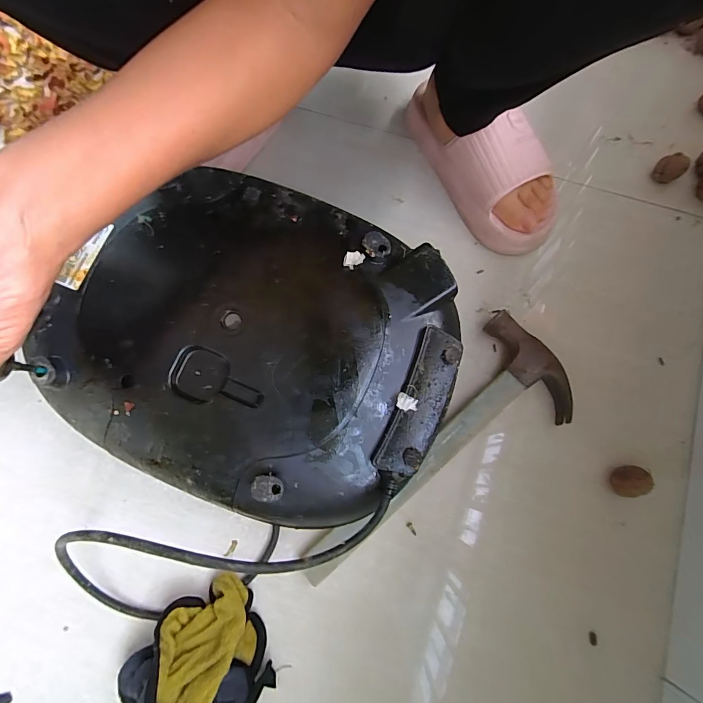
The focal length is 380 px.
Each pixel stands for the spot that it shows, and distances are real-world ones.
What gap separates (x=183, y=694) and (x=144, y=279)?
336 mm

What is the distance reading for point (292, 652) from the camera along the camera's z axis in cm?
34.3

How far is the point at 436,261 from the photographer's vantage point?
32.9cm

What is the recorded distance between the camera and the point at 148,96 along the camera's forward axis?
21.1cm

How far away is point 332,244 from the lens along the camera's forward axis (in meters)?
0.331

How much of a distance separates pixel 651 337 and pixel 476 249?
0.217 metres

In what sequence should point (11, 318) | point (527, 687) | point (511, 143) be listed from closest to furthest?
point (11, 318), point (527, 687), point (511, 143)

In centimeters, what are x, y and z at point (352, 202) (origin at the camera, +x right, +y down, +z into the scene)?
(0.2, -20.9, 53.1)

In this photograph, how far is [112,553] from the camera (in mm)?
373

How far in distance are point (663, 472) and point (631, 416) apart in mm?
66

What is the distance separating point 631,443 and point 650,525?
0.075 metres

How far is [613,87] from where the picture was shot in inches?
20.87

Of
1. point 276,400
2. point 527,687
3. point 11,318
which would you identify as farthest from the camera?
point 527,687

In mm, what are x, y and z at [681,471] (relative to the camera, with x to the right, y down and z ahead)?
(309, 113, 356)

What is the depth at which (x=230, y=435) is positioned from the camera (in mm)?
297

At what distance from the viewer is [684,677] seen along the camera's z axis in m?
0.309

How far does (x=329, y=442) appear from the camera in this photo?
0.988ft

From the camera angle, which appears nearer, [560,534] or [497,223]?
[560,534]

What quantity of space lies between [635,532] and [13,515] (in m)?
0.618

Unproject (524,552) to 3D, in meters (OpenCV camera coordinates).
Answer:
(0.170, 0.198, 0.373)

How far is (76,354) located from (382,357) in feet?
0.812

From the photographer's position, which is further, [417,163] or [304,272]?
[417,163]

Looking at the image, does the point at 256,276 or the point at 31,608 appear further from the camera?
the point at 31,608
